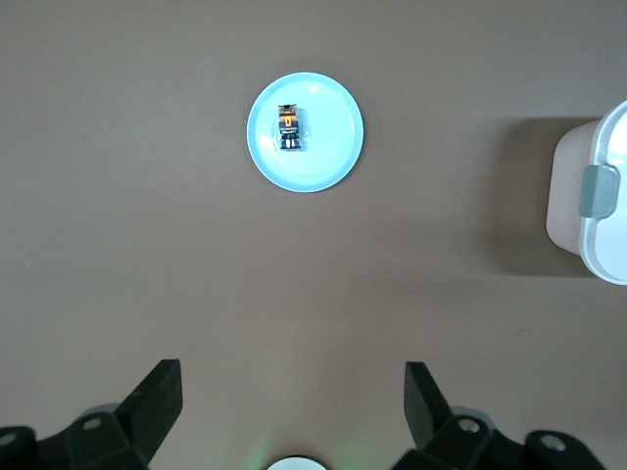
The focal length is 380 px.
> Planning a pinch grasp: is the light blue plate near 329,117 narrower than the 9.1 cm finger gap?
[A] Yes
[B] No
[B] No
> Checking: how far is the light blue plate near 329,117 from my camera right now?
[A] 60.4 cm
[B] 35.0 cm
[A] 60.4 cm
